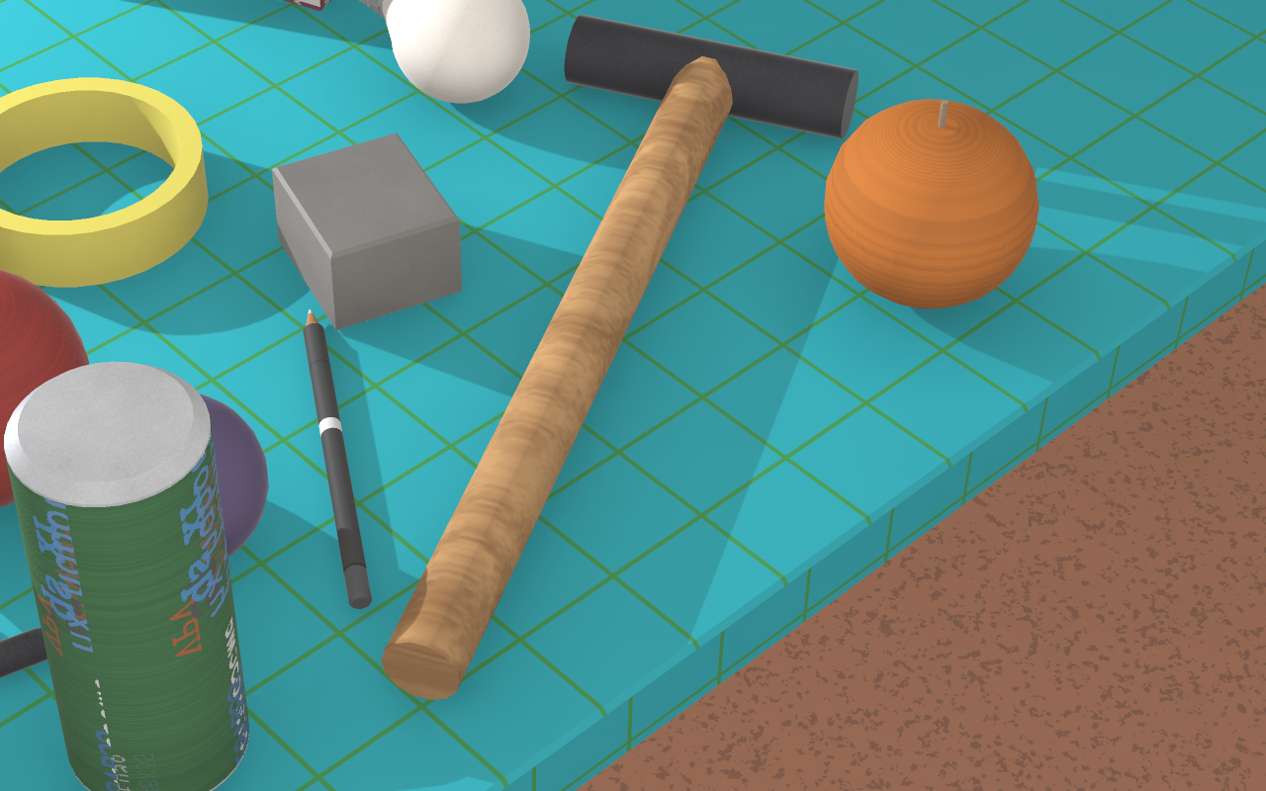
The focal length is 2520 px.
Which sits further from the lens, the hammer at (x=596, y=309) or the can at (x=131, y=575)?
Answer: hammer
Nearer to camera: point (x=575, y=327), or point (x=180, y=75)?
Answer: point (x=575, y=327)
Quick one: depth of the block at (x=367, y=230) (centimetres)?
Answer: 86
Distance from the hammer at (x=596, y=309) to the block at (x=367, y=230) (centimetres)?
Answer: 8
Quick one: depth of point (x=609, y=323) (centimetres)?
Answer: 85
